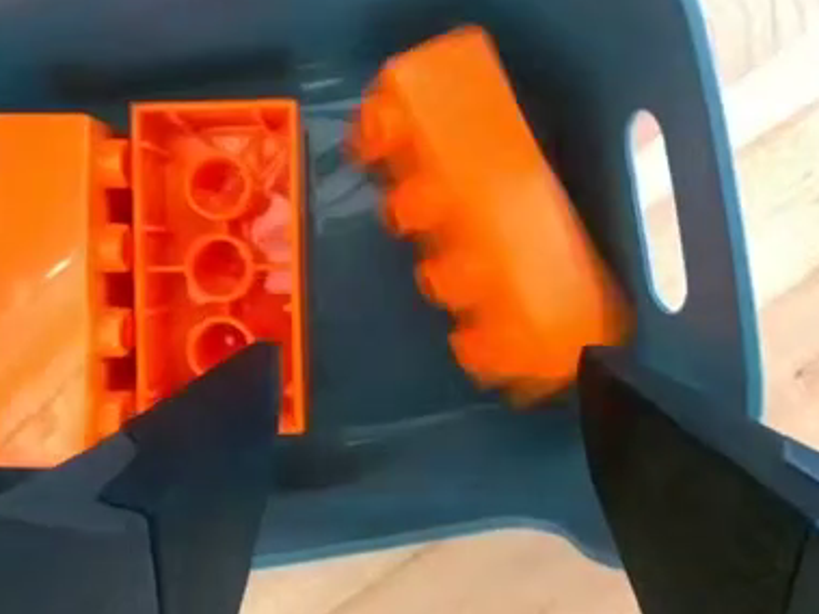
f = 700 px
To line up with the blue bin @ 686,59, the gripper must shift right.
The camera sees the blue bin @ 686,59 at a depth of 0.112 m.
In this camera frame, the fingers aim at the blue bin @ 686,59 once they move up.
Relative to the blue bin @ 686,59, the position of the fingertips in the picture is lower.
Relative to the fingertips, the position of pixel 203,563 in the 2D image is lower.
